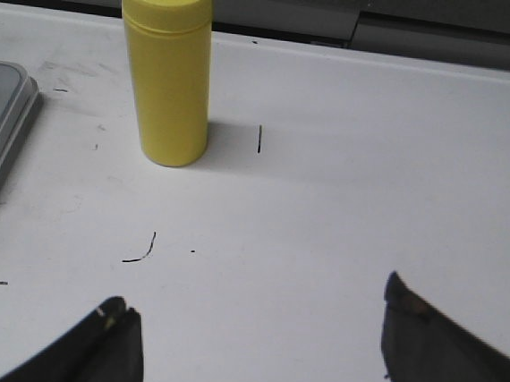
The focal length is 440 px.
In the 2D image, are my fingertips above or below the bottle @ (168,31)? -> Below
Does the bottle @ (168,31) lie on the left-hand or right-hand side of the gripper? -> Left
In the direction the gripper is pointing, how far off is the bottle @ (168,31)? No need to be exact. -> Around 9 inches
